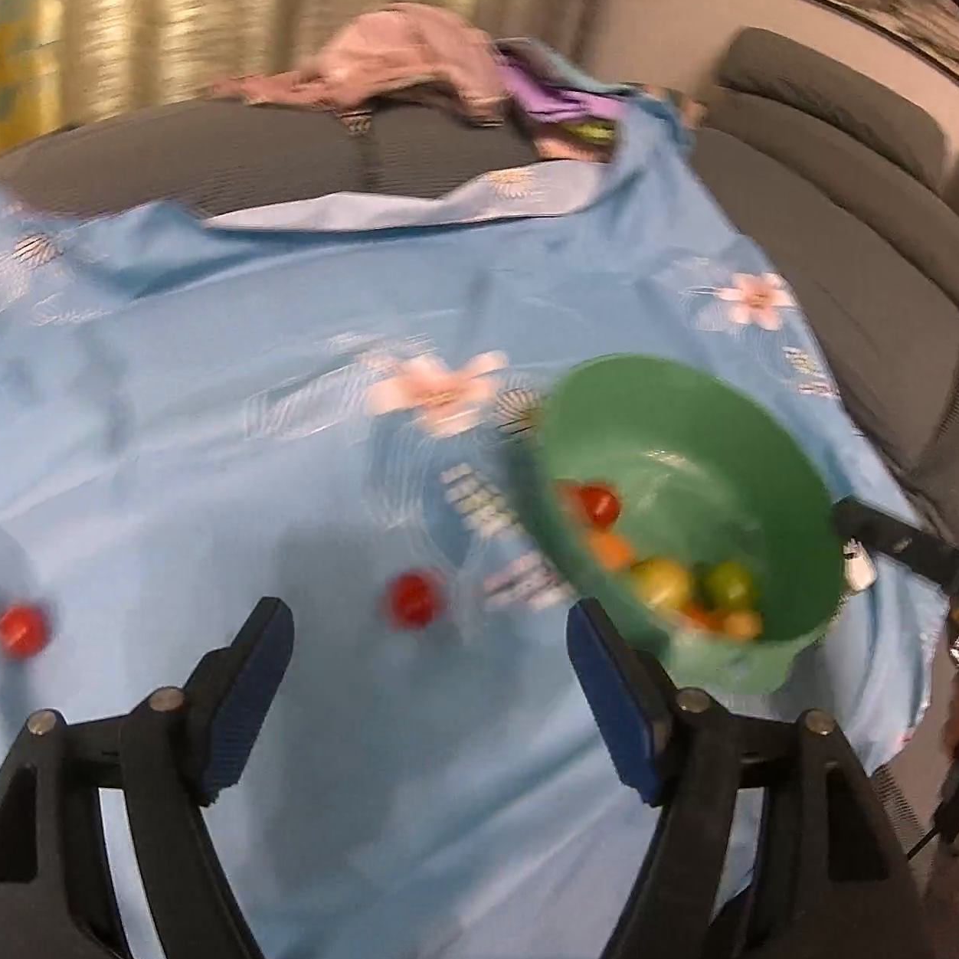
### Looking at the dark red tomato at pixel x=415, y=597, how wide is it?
I'd say 1.0 in.

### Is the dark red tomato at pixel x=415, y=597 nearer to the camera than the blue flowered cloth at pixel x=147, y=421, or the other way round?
Looks like the dark red tomato.

